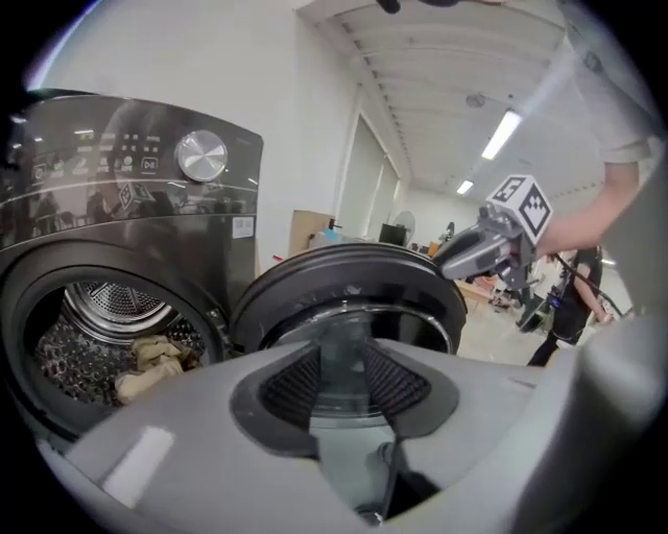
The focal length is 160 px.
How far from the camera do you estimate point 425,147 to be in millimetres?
2451

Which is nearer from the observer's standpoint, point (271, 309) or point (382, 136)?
point (271, 309)

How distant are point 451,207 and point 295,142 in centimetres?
471.6

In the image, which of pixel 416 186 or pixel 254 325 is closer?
pixel 254 325

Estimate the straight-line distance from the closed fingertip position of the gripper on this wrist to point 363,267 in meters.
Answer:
0.069

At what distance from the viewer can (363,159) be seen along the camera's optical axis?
2.115 meters

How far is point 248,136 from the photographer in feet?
0.579

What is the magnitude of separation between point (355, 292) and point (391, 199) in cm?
480.6

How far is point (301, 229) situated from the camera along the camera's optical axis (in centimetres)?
137.7

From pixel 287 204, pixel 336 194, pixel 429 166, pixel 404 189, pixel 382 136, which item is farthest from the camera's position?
pixel 404 189

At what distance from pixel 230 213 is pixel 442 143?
3.543 metres

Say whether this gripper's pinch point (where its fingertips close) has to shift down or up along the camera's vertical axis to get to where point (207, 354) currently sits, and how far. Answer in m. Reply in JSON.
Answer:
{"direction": "down", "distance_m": 0.121}

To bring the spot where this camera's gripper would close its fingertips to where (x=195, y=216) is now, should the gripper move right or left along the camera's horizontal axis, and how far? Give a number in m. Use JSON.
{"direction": "left", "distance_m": 0.187}

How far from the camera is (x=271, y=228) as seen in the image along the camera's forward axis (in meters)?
1.123

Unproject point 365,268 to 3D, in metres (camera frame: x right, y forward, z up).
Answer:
(0.029, 0.151, -0.002)

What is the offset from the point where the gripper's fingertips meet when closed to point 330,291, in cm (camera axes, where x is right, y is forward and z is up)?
(-1.4, 4.3, 2.8)

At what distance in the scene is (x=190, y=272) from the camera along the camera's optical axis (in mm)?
173

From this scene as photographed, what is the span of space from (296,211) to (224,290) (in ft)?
3.815

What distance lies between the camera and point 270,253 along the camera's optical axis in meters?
1.190

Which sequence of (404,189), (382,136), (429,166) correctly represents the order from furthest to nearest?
(404,189)
(429,166)
(382,136)

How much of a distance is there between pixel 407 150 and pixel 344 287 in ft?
13.113

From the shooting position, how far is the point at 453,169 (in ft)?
9.083

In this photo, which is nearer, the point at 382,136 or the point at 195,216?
the point at 195,216

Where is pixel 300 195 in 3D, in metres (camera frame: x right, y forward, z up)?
(-0.306, 1.252, 0.603)

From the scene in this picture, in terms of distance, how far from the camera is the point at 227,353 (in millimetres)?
251

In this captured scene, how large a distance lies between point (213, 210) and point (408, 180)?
5.315 m

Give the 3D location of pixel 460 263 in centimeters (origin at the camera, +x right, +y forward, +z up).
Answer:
(16.4, 17.5, 0.4)
